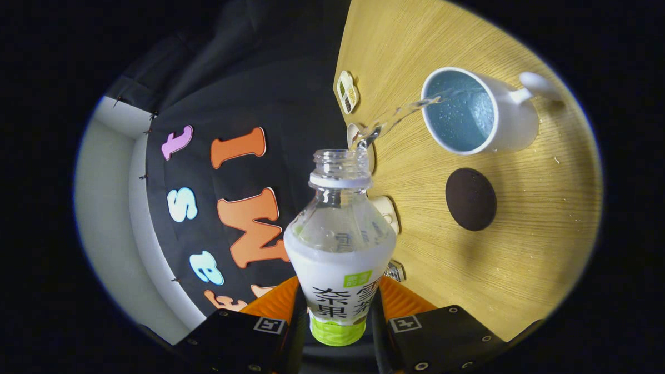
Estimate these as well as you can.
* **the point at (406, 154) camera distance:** 0.37 metres
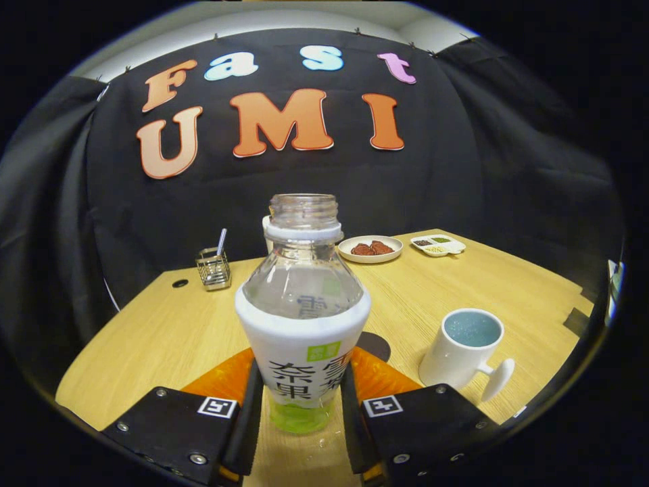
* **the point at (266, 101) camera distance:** 0.60 metres
